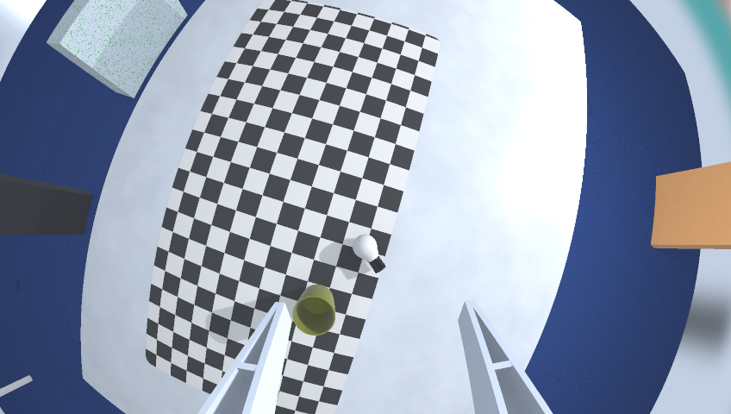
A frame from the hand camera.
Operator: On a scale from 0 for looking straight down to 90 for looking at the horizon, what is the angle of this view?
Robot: approx. 8°
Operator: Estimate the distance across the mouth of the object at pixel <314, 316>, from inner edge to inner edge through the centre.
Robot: approx. 3.6cm
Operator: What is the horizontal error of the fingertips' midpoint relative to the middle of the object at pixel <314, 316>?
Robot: approx. 5.7cm
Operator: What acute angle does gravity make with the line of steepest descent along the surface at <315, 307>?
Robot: approx. 90°
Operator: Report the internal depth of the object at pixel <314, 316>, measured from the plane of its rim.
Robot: approx. 5.4cm
